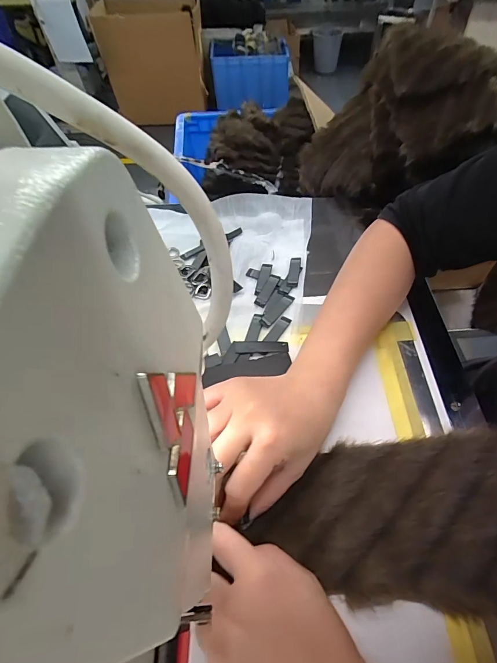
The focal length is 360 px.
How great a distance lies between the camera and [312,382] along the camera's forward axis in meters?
0.270

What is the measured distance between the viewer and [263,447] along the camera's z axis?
0.712ft

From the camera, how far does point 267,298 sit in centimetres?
38.8

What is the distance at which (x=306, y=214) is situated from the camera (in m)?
0.434

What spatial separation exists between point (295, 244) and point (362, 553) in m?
0.328

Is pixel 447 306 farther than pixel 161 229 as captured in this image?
Yes

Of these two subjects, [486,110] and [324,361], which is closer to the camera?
[324,361]

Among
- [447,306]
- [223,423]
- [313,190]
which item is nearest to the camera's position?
[223,423]

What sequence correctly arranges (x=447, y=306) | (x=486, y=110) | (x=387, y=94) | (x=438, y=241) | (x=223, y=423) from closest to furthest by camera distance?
(x=223, y=423), (x=438, y=241), (x=486, y=110), (x=387, y=94), (x=447, y=306)

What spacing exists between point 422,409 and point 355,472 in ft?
0.296

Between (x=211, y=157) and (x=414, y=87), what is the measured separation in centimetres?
44.9

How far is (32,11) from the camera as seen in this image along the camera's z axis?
6.303 ft

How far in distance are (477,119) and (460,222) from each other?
0.242m

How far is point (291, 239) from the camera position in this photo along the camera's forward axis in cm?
44.0

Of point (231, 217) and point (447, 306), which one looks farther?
point (447, 306)

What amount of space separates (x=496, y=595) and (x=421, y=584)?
0.046m

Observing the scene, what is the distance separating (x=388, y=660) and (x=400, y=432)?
14.8cm

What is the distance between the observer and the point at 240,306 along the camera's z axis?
0.380m

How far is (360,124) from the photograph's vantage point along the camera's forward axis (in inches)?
19.47

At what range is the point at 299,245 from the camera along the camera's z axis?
435mm

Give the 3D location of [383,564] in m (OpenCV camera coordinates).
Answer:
(0.089, 0.154, 0.226)

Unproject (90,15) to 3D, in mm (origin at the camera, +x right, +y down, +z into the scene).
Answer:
(-846, -1707, 2056)

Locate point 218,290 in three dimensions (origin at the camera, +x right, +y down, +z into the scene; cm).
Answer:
(-1.1, -1.6, 13.8)
